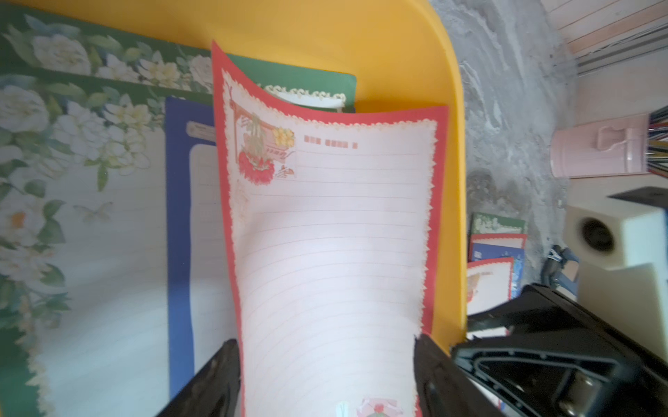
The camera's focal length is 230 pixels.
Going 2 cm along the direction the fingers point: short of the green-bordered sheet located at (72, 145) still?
Yes.
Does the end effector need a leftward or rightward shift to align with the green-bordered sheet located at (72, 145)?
Left.
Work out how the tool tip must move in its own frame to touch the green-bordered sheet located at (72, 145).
Left 10.5 cm, up 6.8 cm, forward 3.5 cm.
